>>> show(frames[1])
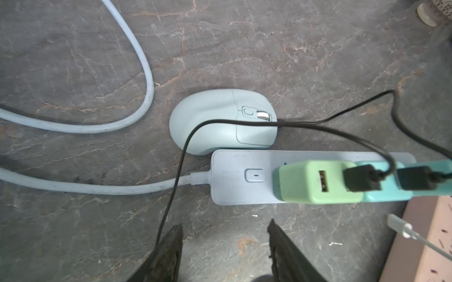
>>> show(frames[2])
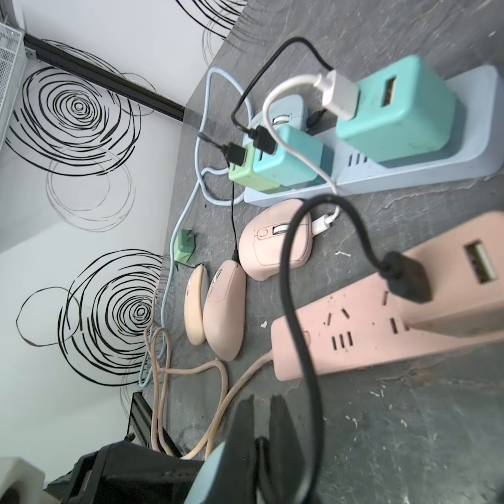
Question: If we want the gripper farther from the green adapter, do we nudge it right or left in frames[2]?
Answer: left

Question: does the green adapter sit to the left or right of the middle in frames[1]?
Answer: right

